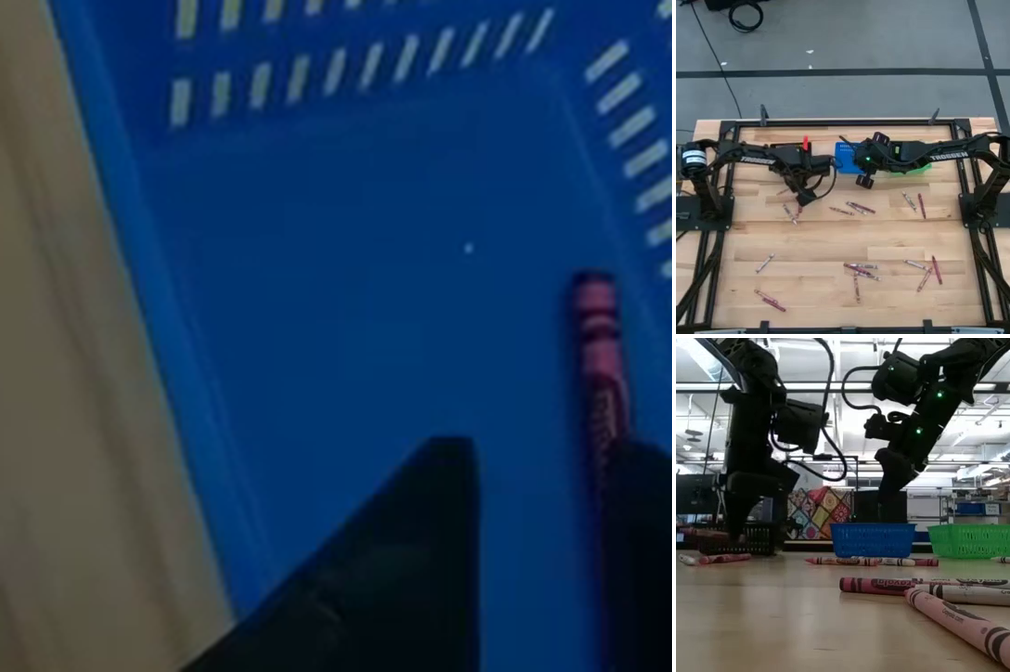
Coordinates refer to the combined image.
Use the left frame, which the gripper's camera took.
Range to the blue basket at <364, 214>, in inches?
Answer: 8.5
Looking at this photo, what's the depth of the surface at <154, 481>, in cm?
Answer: 19.8
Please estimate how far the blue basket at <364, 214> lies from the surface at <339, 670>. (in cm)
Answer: 15.5
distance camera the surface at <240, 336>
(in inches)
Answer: 8.1
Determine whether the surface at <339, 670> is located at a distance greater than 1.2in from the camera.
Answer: Yes.
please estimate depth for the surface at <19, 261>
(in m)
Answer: 0.201
